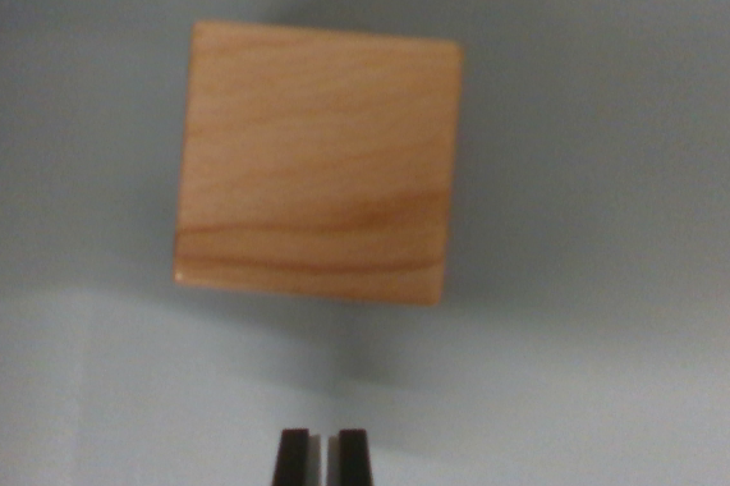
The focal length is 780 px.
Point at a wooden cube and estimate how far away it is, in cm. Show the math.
Location: (318, 154)
Edge pixels: (183, 151), (451, 174)
Size in the image = √((451 − 183)² + (174 − 151)²) = 269 px
True size ≈ 4.3 cm
Depth = focal length × true size / size in the image = 780 × 4.3 / 269 = 12.5 cm
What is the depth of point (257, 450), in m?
0.17
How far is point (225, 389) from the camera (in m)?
0.17
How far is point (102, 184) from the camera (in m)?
0.17
